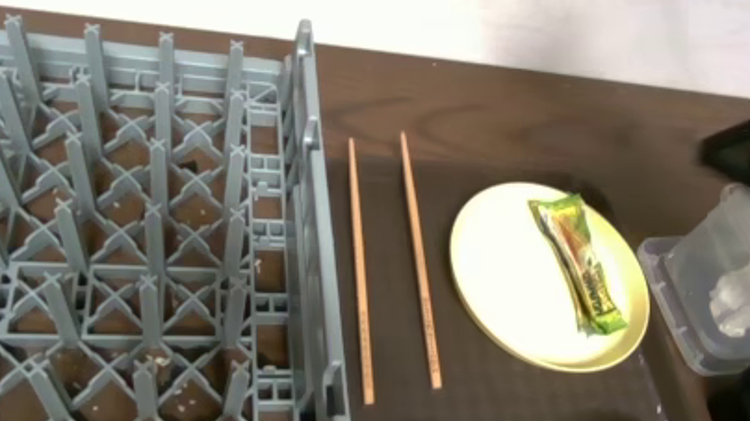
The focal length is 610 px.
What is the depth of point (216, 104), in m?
0.526
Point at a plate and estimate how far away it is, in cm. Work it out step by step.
Location: (511, 284)
Endpoints: (470, 201), (626, 357)
Apparent size = sqrt((626 - 470)^2 + (357 - 201)^2) = 221 px
Actual size ≈ 18.6 cm
Depth = focal length * actual size / apparent size = 610 * 18.6 / 221 = 51.3 cm
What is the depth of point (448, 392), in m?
0.460
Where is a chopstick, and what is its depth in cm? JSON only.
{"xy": [409, 178], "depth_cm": 54.5}
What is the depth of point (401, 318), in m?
0.482
